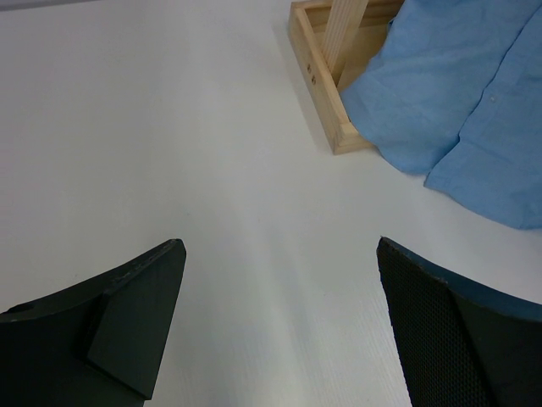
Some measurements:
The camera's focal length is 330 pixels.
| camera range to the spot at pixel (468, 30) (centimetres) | 44.6 |
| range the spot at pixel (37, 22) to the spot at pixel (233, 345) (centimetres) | 55.5 |
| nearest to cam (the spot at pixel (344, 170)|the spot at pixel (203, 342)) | spot at pixel (203, 342) |
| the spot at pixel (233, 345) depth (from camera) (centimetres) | 34.8 |
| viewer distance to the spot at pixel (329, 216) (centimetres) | 41.3 |
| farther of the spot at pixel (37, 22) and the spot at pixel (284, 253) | spot at pixel (37, 22) |
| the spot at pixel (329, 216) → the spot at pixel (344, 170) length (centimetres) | 7.0 |
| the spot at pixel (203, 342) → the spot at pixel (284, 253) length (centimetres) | 13.0 |
